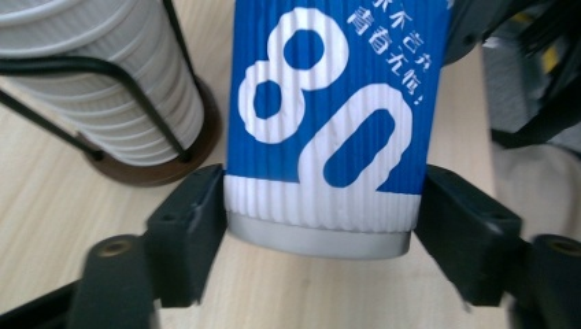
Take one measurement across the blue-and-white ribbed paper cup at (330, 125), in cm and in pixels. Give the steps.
Actual size ≈ 5.0 cm
Edge pixels: (230, 119), (430, 131)
Size in pixels = √((430 - 230)² + (131 - 119)²) = 200 px
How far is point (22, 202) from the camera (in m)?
0.214
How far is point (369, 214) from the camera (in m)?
0.071
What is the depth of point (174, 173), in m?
0.220
